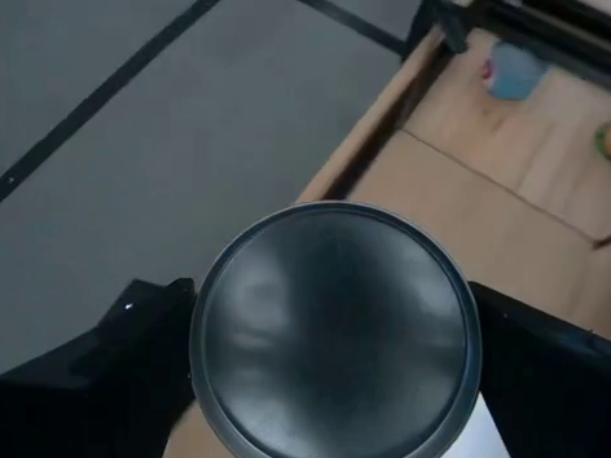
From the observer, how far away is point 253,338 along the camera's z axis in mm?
92

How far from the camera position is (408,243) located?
8.9cm

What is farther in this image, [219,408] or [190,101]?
[190,101]

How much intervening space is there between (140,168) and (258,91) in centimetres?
43.9

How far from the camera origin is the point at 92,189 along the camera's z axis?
1.186 metres

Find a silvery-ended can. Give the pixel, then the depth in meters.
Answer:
[334, 334], 0.091 meters

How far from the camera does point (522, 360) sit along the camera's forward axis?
3.17 inches

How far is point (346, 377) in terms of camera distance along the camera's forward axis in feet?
0.299

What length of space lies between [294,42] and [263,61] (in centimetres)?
13.4

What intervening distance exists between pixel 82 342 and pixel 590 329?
0.421 m

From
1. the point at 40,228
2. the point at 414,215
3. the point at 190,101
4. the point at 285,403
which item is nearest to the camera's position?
the point at 285,403

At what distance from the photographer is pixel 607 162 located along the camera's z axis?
43.2 centimetres

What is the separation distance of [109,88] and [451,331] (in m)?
1.457

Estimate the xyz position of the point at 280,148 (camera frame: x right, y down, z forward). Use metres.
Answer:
(-0.076, -0.243, 1.262)

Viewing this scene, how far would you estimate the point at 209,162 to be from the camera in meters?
1.231

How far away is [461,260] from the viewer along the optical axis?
0.339 m

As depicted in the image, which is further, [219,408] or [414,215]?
[414,215]

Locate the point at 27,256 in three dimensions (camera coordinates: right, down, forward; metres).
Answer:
(-0.749, 0.075, 1.107)
